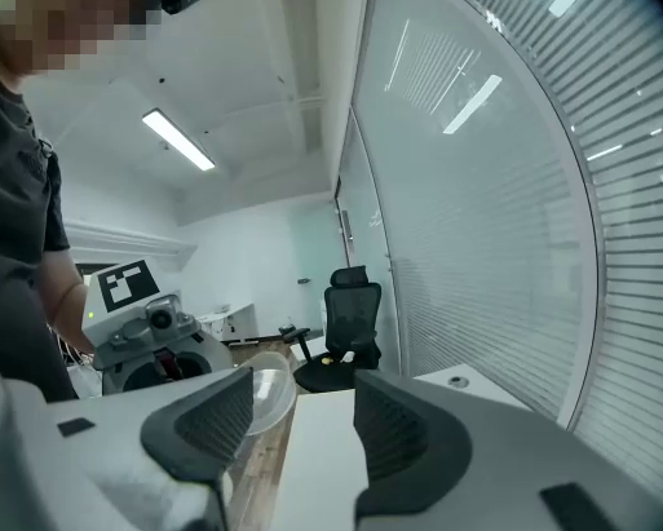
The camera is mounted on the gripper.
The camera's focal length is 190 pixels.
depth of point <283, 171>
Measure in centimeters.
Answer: 342.4 cm
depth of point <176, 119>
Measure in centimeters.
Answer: 172.7 cm
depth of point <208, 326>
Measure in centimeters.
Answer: 219.3 cm
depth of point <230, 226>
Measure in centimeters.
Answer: 328.5 cm
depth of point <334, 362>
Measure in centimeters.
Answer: 139.8 cm
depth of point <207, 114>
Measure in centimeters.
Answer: 192.3 cm
